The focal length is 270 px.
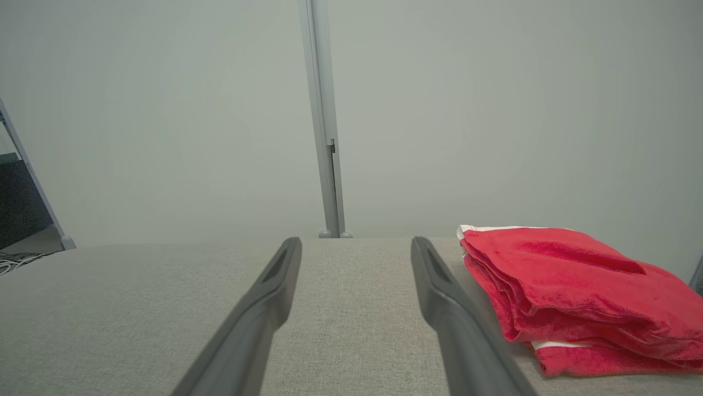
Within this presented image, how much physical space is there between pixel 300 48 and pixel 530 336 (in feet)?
2.381

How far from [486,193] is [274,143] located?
592mm

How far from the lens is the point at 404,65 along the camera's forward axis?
627 millimetres

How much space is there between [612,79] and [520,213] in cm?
35.4

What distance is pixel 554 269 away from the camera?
247 mm

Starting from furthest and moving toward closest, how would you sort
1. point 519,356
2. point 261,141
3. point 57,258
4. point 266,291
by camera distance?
point 261,141 → point 57,258 → point 519,356 → point 266,291

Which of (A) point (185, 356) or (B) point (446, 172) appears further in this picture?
(B) point (446, 172)

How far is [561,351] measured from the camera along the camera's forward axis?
0.214m

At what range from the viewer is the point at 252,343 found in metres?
0.066

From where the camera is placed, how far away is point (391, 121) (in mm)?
679

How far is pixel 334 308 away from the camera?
30.0 cm

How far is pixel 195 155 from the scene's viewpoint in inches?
31.50

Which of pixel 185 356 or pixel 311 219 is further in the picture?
pixel 311 219

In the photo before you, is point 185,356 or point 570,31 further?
point 570,31

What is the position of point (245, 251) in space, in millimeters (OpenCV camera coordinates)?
(-177, 53, 459)

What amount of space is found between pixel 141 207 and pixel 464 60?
105.1 centimetres

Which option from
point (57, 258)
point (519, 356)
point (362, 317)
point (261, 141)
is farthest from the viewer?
point (261, 141)

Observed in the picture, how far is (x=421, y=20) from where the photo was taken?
23.12 inches

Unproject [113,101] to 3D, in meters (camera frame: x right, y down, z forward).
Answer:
(-0.689, -0.346, 0.767)

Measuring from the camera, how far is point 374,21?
0.601m

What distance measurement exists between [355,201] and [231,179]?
0.379 m

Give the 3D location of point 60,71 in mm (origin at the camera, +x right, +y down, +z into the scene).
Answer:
(-849, -436, 750)
